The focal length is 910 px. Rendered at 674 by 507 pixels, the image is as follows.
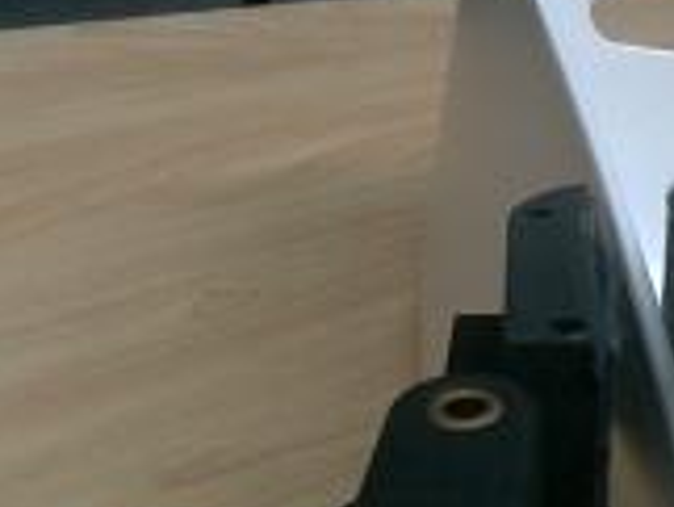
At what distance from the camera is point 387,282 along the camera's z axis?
12.33 inches

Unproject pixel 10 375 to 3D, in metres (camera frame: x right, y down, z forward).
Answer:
(-0.087, 0.033, 0.275)

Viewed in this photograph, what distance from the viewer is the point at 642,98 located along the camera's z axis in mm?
279

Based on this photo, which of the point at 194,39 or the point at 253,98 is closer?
the point at 253,98

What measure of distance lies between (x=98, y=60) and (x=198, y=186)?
9.9 centimetres

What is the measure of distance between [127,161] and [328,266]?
0.090 metres

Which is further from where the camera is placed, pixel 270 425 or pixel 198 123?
pixel 198 123

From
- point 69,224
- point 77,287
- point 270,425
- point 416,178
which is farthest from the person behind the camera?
point 416,178

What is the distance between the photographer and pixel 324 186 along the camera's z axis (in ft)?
1.162

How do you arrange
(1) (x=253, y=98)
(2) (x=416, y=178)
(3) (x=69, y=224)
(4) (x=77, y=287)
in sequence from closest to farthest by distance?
(4) (x=77, y=287)
(3) (x=69, y=224)
(2) (x=416, y=178)
(1) (x=253, y=98)

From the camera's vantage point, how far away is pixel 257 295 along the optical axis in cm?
30.5

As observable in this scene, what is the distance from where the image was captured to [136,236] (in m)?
0.325

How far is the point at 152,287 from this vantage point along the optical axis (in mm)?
306

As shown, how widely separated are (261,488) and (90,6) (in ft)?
5.333

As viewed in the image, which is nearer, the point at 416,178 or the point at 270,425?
the point at 270,425

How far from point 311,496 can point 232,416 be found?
0.115 feet

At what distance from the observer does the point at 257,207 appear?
13.45 inches

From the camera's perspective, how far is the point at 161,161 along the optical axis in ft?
1.177

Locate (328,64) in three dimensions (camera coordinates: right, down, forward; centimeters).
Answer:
(-0.2, -8.7, 43.1)

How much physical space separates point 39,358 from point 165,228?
6.6 cm

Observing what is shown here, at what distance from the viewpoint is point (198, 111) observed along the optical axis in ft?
1.275

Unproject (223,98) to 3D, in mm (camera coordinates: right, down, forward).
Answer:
(-45, -65, 398)

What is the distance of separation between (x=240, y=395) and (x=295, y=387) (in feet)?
0.050
